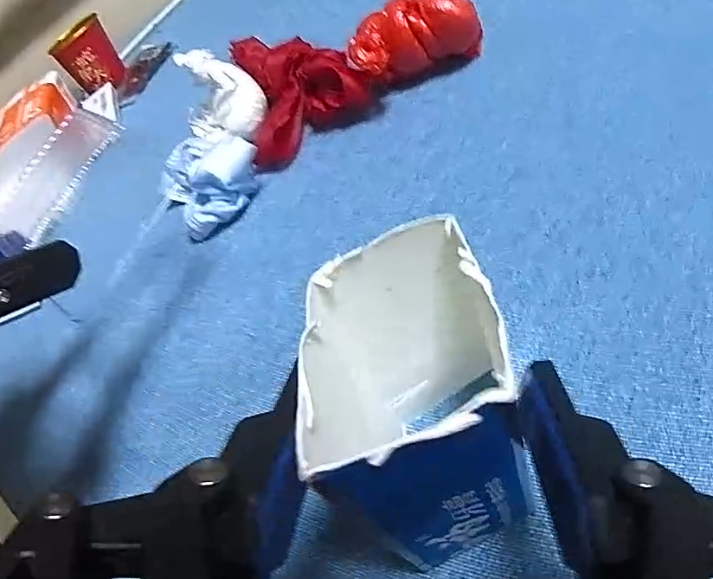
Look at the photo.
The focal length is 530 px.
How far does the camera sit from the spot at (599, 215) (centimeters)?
That's 20.2 centimeters.
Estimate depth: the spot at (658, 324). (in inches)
The depth is 6.6 inches.
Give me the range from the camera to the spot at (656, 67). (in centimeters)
It's about 23.3 centimeters away.
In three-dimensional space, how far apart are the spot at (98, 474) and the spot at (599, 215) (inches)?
That's roughly 10.3 inches.
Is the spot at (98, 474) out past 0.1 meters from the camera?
yes
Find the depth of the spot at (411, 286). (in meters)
Depth: 0.131 meters.
